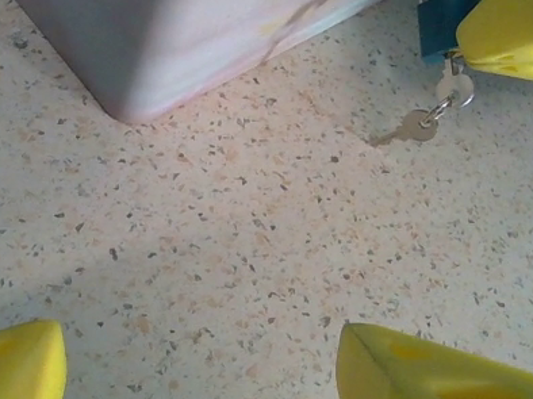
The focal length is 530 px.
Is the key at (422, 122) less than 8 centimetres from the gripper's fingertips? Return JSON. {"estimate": false}
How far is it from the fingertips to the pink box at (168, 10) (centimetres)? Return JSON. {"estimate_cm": 9.6}
